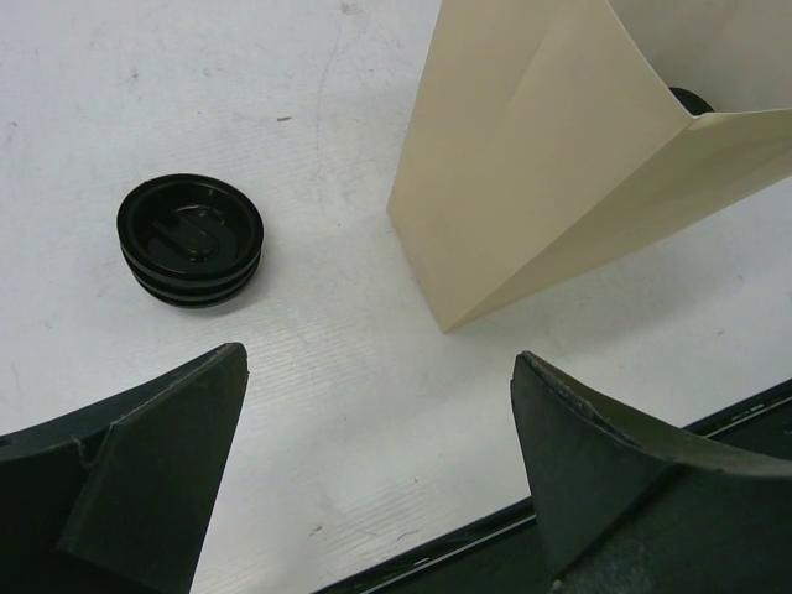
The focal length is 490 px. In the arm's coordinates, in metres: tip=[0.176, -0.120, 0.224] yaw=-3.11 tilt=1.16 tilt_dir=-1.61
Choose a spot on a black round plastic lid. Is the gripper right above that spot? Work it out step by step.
Black round plastic lid: pixel (192, 239)
Spot straight below the gripper: (344, 404)
Offset right in the image ≈ -0.109 m
Offset up in the image ≈ 0.106 m
Image right, in the arm's axes = (cos(yaw), sin(yaw)) = (cos(-3.11), sin(-3.11)) = (-1.000, -0.032)
Image up, in the arm's axes = (-sin(yaw), cos(yaw)) = (0.032, -1.000)
Move = offset right * image right + offset up * image up = -0.109 * (-1.000, -0.032) + 0.106 * (0.032, -1.000) = (0.112, -0.103) m
Target = tip + move = (0.176, -0.120) + (0.112, -0.103) = (0.288, -0.223) m
Length of the move = sqrt(0.112^2 + (-0.103)^2) = 0.152 m
Lined up (within 0.02 m)? 0.152 >= 0.02, so no
